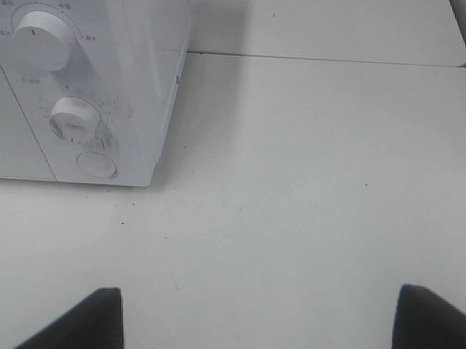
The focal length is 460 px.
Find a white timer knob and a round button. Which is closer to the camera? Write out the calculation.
White timer knob: at (75, 119), depth ~ 36.9 cm
Round button: at (44, 41), depth ~ 31.3 cm
Comparison: 31.3 < 36.9
Answer: round button
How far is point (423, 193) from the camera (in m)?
0.49
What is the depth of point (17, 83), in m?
0.36
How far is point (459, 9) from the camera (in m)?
0.72
